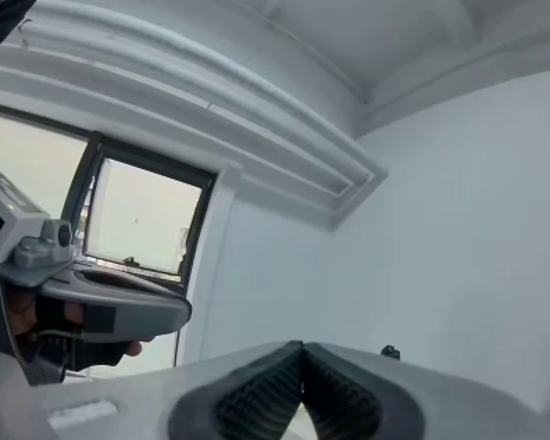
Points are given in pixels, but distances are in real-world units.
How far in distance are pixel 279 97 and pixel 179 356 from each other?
1.677m

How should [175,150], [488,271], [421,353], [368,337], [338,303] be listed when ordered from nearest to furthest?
[488,271]
[421,353]
[368,337]
[175,150]
[338,303]

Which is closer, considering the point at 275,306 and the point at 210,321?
the point at 210,321

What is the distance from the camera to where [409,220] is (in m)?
1.263

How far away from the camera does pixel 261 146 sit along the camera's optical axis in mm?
1613

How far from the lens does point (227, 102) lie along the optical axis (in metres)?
1.172

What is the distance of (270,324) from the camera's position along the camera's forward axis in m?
1.485

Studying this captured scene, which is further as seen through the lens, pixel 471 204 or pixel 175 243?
pixel 175 243

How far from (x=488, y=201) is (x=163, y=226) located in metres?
2.212

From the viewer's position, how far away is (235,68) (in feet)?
3.122

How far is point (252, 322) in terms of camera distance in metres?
1.425

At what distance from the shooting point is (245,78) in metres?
0.990

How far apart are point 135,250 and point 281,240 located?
115.9 cm

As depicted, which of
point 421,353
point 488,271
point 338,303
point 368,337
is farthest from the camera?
point 338,303

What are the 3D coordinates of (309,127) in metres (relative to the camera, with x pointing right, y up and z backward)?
(0.201, 0.579, -1.246)

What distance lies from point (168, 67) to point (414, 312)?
1.970m

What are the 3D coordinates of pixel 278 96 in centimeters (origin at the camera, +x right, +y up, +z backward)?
(0.8, 67.3, -107.3)

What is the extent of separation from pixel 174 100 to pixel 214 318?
56.49 inches

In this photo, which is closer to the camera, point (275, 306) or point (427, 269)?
point (427, 269)

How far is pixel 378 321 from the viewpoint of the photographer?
3.925ft

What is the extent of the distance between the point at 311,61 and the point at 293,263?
202.1cm

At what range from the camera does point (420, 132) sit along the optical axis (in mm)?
1382

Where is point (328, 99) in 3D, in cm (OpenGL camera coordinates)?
(50.9, 122.5, -193.8)
